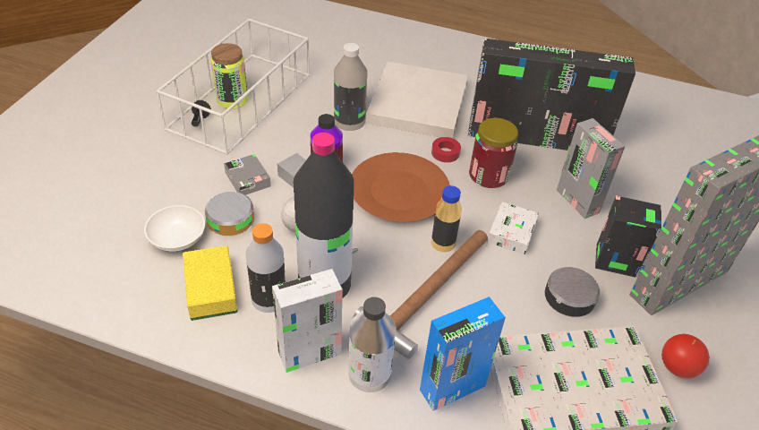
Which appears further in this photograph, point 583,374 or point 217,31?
point 217,31

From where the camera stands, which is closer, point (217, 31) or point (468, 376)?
point (468, 376)

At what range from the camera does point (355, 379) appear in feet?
3.416

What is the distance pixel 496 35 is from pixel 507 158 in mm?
2407

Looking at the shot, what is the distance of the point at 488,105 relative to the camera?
4.672 feet

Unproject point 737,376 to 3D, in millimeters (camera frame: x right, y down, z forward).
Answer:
(557, 251, 1104)

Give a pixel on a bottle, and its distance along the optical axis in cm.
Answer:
(264, 267), 106.5 cm

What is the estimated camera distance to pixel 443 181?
1.365m

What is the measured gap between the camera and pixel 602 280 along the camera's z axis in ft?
4.026

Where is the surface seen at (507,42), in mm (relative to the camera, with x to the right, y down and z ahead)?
(247, -333, 1374)

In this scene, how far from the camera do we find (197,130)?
4.783 feet

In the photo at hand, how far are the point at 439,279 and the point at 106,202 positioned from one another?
2.049 ft

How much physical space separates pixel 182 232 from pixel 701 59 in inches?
115.14

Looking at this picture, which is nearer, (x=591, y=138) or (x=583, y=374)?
(x=583, y=374)

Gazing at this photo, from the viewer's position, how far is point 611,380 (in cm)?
106.0

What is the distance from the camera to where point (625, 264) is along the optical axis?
122.1 centimetres

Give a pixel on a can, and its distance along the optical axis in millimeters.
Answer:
(229, 213), 1248 millimeters

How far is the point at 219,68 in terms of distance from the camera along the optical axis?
1.435 m

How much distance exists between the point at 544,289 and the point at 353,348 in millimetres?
386
